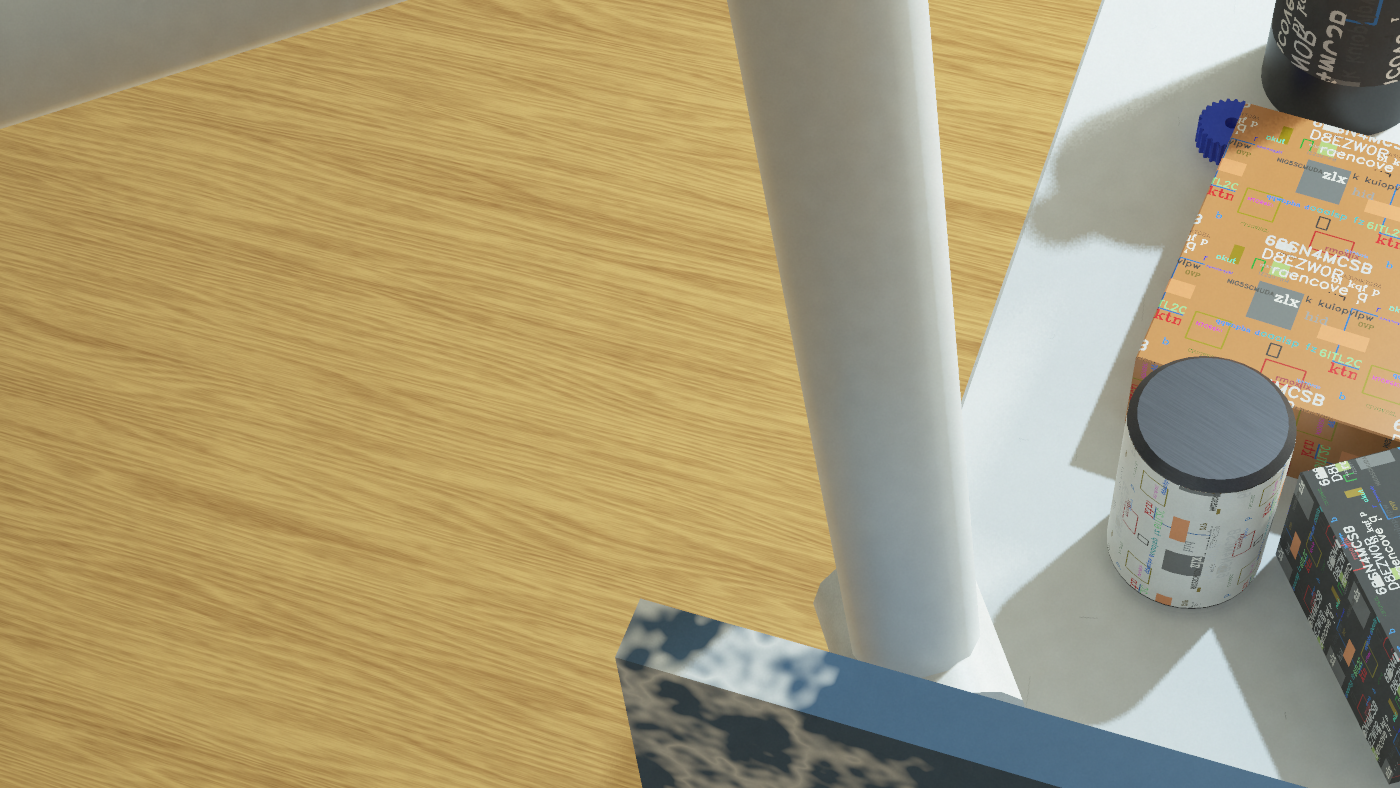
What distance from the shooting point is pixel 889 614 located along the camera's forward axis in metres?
0.69

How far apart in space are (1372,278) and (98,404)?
4.153 feet

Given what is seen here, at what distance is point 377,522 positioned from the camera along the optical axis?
72.18 inches

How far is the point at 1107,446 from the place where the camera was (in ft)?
3.45

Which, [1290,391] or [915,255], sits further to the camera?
[1290,391]

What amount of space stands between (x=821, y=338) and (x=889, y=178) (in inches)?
2.80

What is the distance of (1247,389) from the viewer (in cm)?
93.4

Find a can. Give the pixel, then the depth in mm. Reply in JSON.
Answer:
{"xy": [1199, 480], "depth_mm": 909}

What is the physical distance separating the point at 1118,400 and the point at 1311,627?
0.15m

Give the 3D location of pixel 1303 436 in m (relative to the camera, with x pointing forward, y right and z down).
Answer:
(1.005, 0.291, 0.020)

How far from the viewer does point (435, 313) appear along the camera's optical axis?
196.6 cm

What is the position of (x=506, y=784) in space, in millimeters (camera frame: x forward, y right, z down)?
(1678, -156, 314)

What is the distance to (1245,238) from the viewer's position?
105.2 cm

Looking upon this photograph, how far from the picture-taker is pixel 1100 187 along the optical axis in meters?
1.15

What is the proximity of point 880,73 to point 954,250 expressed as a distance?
1.50 m

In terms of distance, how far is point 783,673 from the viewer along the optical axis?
58.1 centimetres

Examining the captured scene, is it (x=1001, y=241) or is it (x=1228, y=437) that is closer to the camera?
(x=1228, y=437)

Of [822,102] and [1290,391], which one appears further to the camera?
[1290,391]
